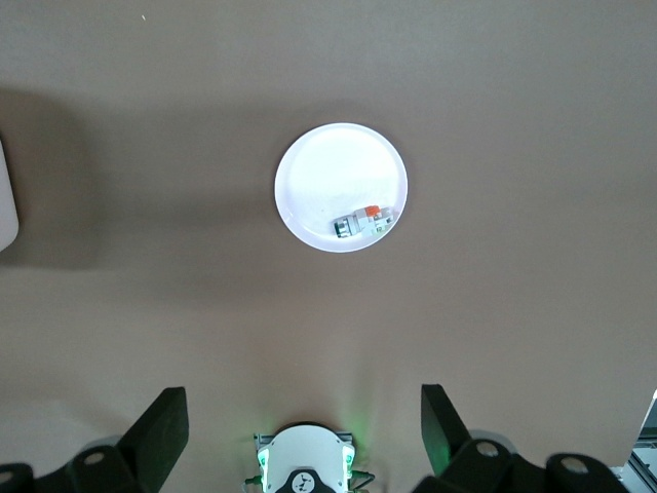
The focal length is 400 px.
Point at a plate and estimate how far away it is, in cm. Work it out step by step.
Pixel: (343, 168)
Edge pixels: (275, 187), (407, 187)
Span in the image = 407 - 275 = 132 px
Physical span ~ 18.6 cm
Distance = focal length * physical span / span in the image = 400 * 18.6 / 132 = 56.4 cm
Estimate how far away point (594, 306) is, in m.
0.676
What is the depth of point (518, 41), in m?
0.506
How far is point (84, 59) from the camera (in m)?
0.492
